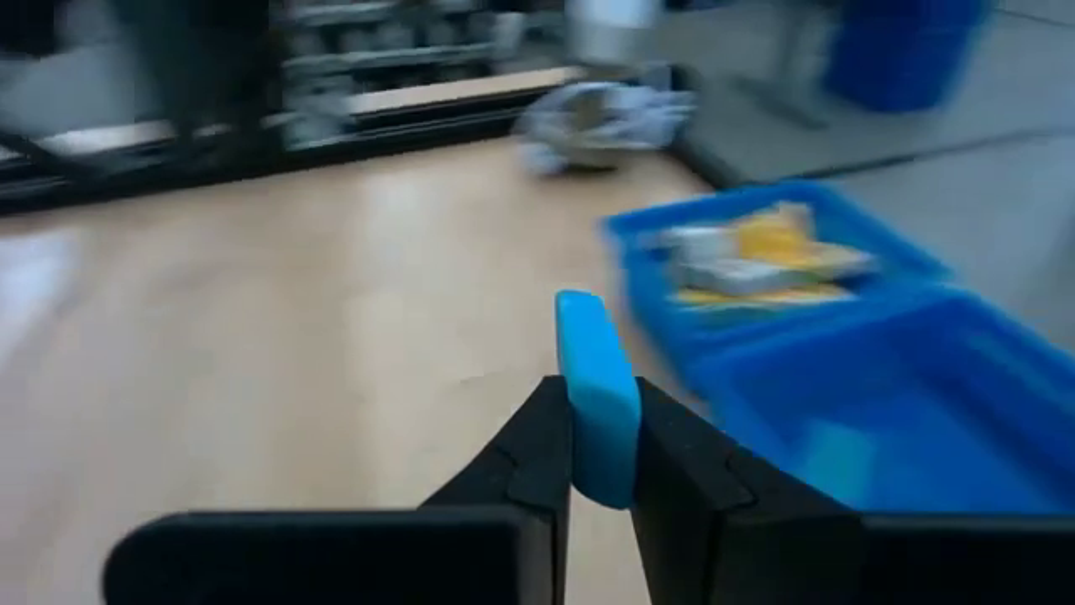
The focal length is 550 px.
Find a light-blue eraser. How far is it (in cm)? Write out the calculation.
Location: (595, 367)
Endpoints: (572, 402), (639, 394)
Span in the image = √((639 - 572)² + (402 - 394)²) = 67 px
Real span ≈ 1.1 cm
Distance = focal length × real span / span in the image = 550 × 1.1 / 67 = 9.0 cm
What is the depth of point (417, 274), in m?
0.382
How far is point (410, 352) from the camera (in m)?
0.324
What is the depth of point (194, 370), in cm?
31.7
